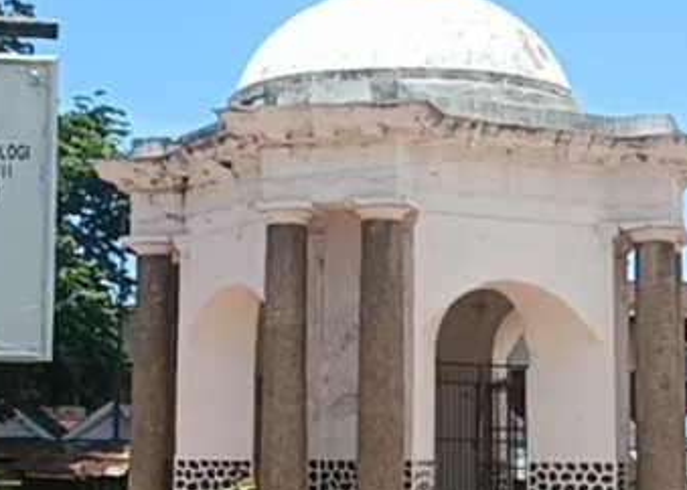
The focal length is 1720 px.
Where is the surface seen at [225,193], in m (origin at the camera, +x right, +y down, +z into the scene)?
(-1.25, -0.55, 18.26)

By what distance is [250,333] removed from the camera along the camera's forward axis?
19386 mm

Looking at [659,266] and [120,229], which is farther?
[120,229]

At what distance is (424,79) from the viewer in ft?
58.2

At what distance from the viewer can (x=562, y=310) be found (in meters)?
18.0

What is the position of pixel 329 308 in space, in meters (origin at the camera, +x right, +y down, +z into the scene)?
(-0.14, 0.64, 17.29)

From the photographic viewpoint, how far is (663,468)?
17.3 m

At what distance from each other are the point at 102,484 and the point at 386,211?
17526 millimetres

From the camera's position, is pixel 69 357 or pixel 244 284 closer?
pixel 244 284

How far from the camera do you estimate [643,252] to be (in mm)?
17770

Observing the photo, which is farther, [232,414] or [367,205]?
[232,414]

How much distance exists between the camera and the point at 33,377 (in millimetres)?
31212

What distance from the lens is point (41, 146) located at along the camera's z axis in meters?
7.54

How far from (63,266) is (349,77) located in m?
12.5

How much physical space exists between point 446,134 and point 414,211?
2.72 ft

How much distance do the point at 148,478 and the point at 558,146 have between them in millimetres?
5903

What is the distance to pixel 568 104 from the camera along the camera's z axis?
18467 millimetres

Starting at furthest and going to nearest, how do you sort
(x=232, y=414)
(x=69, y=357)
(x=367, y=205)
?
(x=69, y=357) → (x=232, y=414) → (x=367, y=205)

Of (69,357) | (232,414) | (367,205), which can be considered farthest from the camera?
(69,357)

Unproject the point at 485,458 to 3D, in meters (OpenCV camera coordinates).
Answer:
(1.66, 2.50, 20.07)

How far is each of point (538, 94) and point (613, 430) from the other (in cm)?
362

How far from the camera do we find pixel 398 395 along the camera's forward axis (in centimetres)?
1598

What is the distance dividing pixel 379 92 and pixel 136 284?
4.83m
